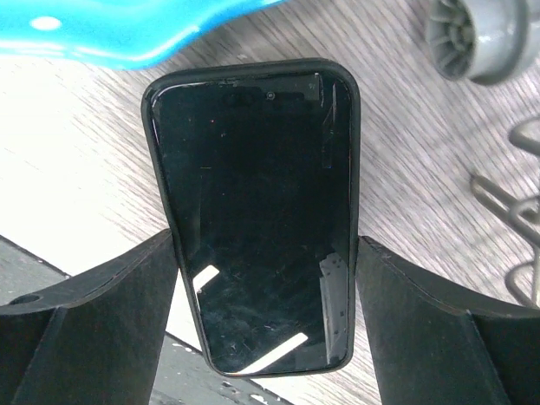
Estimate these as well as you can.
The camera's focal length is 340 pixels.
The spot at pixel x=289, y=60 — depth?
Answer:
11.4 cm
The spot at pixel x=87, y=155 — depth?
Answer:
13.5 cm
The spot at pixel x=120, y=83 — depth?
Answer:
12.4 cm
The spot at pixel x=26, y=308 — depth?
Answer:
6.6 cm
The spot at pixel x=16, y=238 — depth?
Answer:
14.8 cm
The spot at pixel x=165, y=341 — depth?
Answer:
18.0 cm
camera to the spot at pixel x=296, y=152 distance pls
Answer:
12.1 cm
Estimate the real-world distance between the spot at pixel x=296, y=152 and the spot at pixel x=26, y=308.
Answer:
8.8 cm
